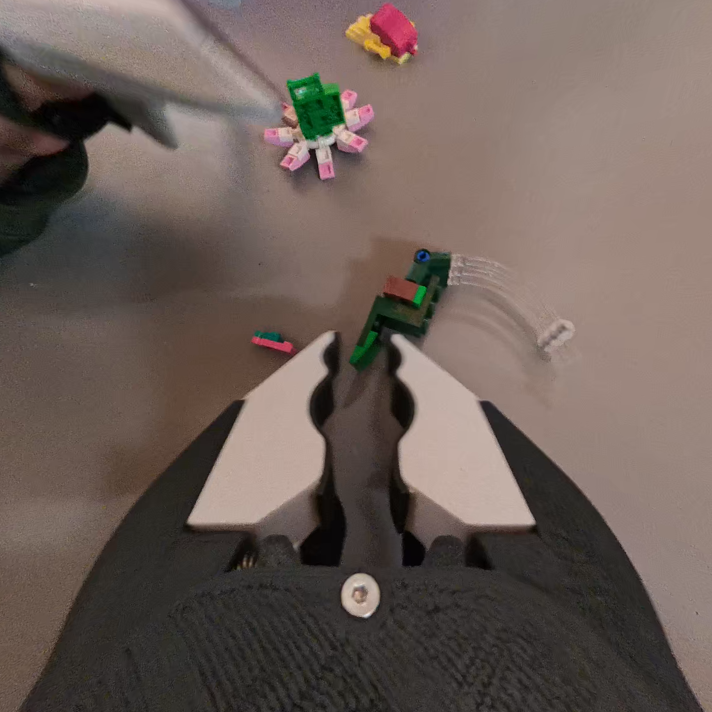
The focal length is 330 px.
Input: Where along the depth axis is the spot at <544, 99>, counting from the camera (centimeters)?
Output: about 18.4 cm
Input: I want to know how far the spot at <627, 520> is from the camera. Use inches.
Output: about 4.7 in
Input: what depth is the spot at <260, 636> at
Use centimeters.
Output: about 4.5 cm
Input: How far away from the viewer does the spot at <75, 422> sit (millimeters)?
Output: about 175 mm
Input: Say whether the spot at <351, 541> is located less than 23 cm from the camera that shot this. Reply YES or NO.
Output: YES
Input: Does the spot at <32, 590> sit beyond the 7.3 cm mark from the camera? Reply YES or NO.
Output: YES
